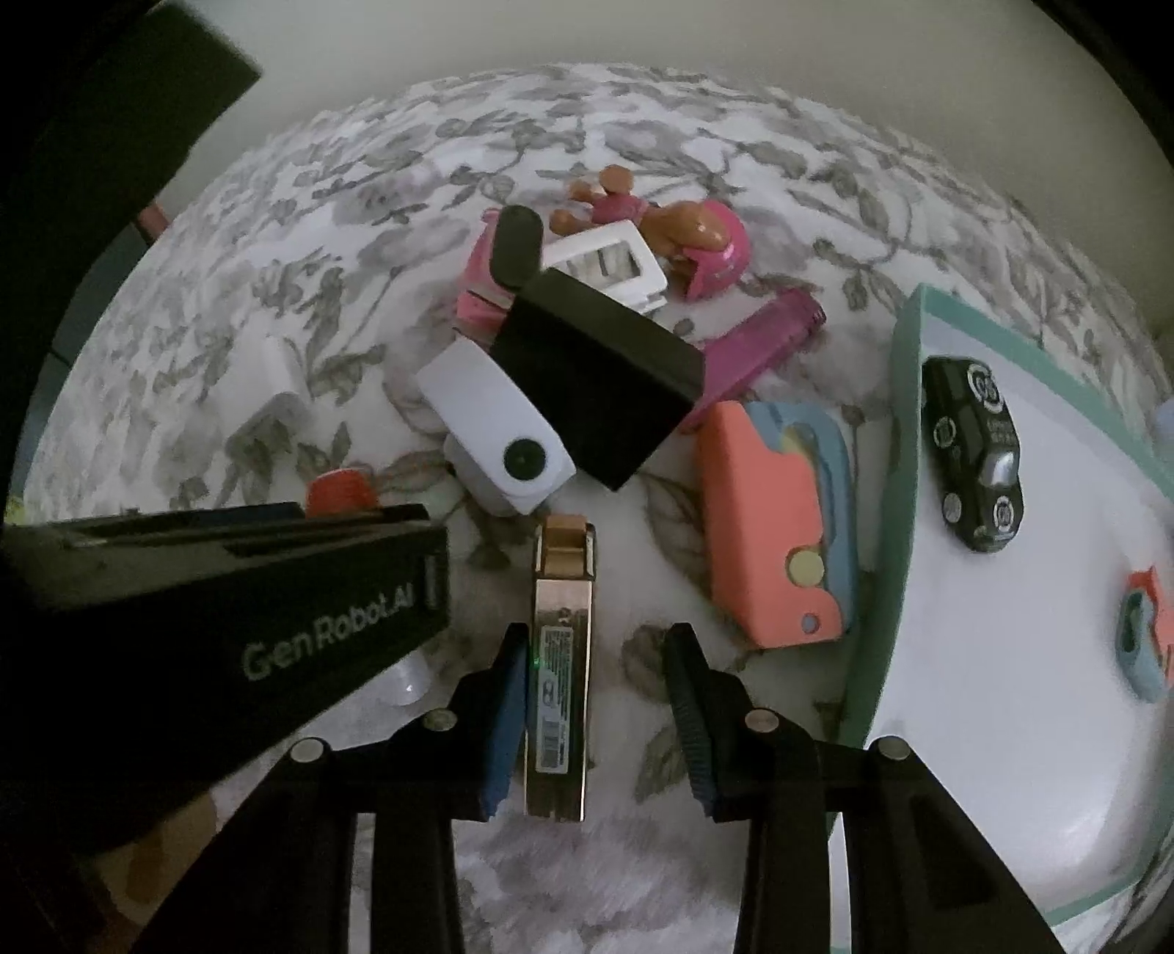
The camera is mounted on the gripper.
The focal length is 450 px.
<question>Measure the width of the slim metallic gold module from the image.</question>
<answer>14 millimetres</answer>
